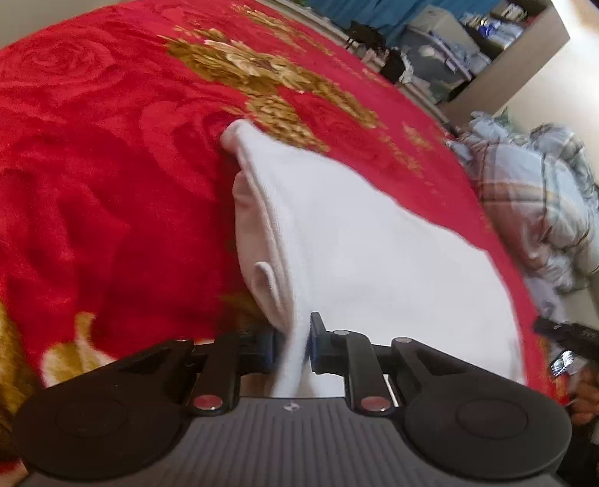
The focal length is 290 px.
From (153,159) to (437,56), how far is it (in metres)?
2.391

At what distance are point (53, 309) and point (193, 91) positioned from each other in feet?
0.844

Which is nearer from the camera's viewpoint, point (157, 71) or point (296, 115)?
point (157, 71)

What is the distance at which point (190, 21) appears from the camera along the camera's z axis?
1.362 feet

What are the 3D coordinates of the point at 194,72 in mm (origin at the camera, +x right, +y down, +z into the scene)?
(-128, -212, 290)

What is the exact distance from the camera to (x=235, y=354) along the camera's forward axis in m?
0.085

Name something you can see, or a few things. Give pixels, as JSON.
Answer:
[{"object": "white garment", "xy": [378, 255]}, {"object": "plaid quilt", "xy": [539, 194]}]

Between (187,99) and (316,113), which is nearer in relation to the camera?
(187,99)

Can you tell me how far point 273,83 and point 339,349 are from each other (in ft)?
1.427

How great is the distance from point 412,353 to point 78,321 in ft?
0.484

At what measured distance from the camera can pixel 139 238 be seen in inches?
5.72

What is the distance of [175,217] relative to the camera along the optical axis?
0.168 m

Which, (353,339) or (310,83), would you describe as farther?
(310,83)

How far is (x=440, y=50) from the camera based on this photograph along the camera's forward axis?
65.06 inches

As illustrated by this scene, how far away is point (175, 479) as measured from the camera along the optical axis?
1.31 inches

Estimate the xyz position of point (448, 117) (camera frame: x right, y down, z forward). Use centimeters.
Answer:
(130.3, -110.4, 206.8)

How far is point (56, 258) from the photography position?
0.357ft

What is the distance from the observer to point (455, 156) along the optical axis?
1.313 m
